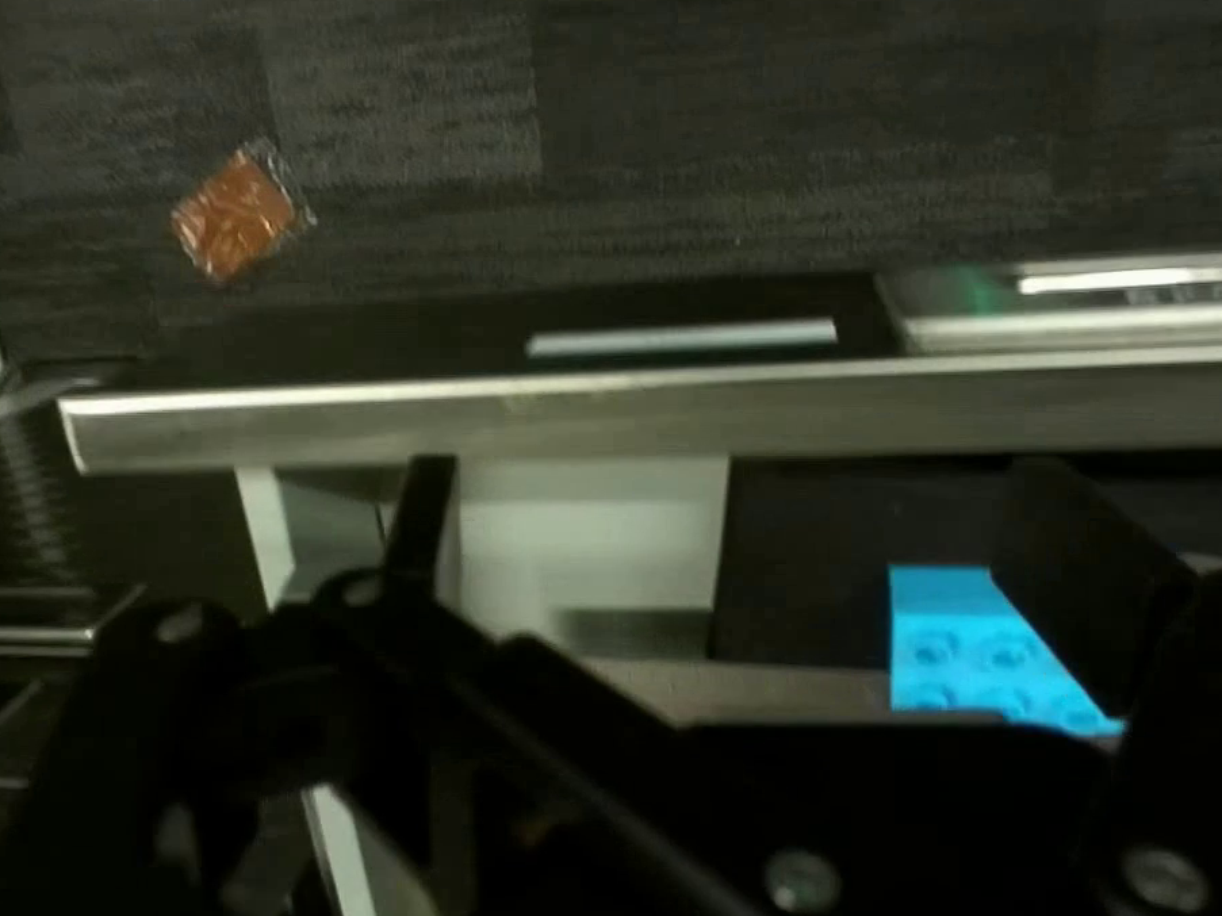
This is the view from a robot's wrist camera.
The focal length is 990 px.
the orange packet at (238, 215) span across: 0.11 metres
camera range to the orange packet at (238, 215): 1.15 metres
